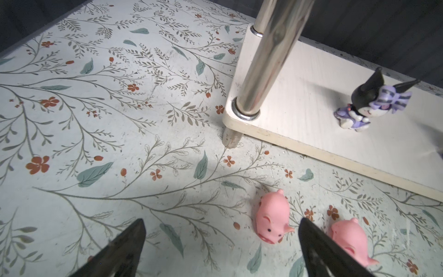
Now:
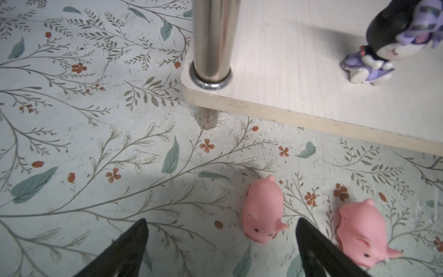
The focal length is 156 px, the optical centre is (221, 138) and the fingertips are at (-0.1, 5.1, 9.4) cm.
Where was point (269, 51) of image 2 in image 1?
[285, 98]
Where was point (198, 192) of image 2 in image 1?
[221, 197]
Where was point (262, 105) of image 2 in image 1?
[281, 135]
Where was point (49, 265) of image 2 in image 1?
[103, 240]
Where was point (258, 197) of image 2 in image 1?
[271, 204]
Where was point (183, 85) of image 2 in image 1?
[227, 114]
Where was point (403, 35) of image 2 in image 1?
[373, 103]
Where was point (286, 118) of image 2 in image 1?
[296, 146]
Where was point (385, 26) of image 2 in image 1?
[363, 95]
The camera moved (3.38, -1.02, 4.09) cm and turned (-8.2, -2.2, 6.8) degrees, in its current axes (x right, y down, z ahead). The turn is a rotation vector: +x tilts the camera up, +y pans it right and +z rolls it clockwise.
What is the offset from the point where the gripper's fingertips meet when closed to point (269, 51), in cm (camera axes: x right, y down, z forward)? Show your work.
Same point in image 1: (285, 98)
Lens distortion: small
With the camera's turn undone = (285, 98) rotated by (8.2, 2.2, -6.8) degrees = (289, 64)
Shift in x = 289 - 269 = 20 px
Pixels from centre = 289 - 221 = 68 px
Depth = (focal length · move right - pixels from centre · move ahead) / shift = (156 · 3.38 - 68 · 4.09) / 20 = (527.28 - 278.12) / 20 = 249.16 / 20 = 12.5 cm
Right of the camera ≈ 3.8 cm
Down from the camera ≈ -6.6 cm
Offset = (right, down, depth) - fingertips = (3.8, -6.6, 12.5) - (-0.1, 5.1, 9.4) = (3.9, -11.7, 3.1) cm
Would the fingertips close on that exact spot? no
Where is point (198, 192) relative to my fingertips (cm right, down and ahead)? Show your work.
Same point in image 1: (221, 197)
Lens distortion: small
With the camera's turn undone = (221, 197) rotated by (8.2, 2.2, -6.8) degrees = (232, 172)
Shift in x = 232 - 198 = 34 px
Pixels from centre = 232 - 221 = 11 px
Depth = (focal length · move right - pixels from centre · move ahead) / shift = (156 · 3.38 - 11 · 4.09) / 34 = (527.28 - 44.99) / 34 = 482.29 / 34 = 14.2 cm
Right of the camera ≈ -2.2 cm
Down from the camera ≈ 4.6 cm
Offset = (right, down, depth) - fingertips = (-2.2, 4.6, 14.2) - (-0.1, 5.1, 9.4) = (-2.1, -0.5, 4.8) cm
Would the fingertips close on that exact spot? no
